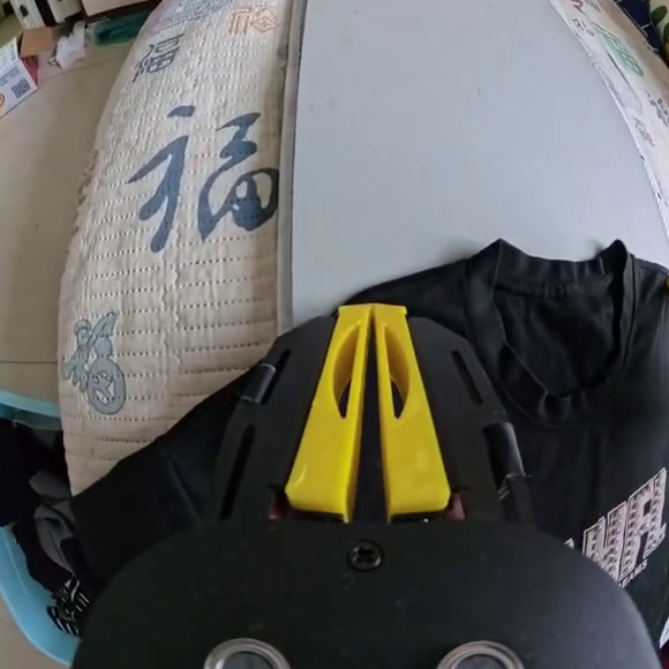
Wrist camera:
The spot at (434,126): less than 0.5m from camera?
Yes.

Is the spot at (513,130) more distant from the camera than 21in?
No.

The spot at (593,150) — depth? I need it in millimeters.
I'd estimate 266mm.

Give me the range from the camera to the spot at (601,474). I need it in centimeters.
Somewhere near 21.6cm.

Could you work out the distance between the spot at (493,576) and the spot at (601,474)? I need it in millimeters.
Looks like 287mm.

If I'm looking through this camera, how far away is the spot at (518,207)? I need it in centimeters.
Estimated at 23.2cm.

